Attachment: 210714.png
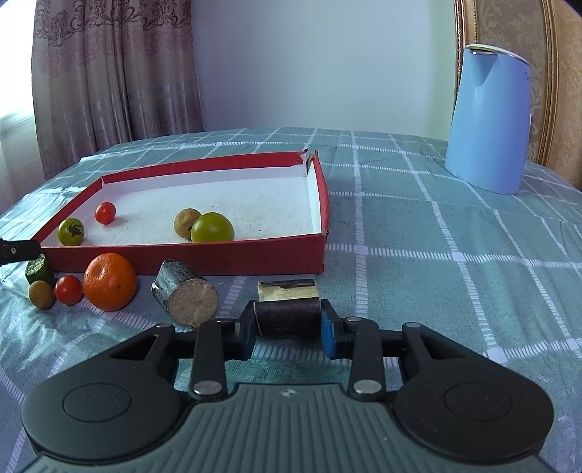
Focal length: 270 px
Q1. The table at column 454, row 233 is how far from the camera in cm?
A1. 24.2 cm, roughly.

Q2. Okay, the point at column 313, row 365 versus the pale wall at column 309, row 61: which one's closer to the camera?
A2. The point at column 313, row 365, I think.

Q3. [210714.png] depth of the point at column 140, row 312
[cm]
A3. I'd say 17.5 cm.

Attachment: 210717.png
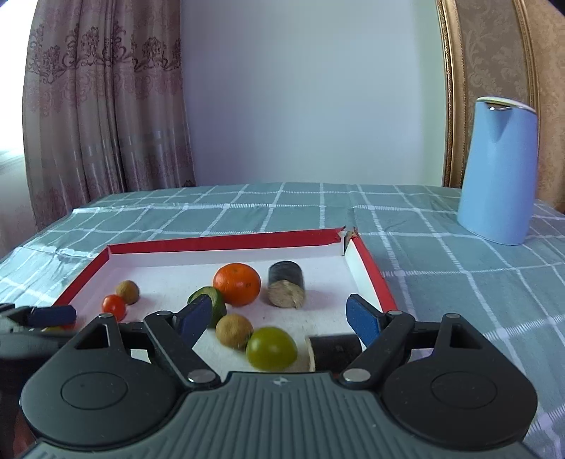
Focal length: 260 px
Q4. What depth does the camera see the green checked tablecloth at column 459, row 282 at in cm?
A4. The depth is 25.1 cm.

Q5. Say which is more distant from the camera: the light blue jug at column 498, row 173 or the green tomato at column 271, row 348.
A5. The light blue jug.

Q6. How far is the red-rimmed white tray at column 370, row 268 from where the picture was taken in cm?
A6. I'd estimate 24.1 cm.

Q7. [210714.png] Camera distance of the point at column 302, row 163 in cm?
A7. Maybe 34.3 cm.

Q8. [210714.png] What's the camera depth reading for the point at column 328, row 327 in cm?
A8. It's about 10.5 cm away.

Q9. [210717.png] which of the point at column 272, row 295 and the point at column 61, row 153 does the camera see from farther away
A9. That's the point at column 61, row 153.

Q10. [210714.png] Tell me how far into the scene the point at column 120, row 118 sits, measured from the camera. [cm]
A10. Estimated at 89.3 cm.

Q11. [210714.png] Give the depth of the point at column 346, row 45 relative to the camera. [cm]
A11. It's roughly 86.0 cm from the lens.

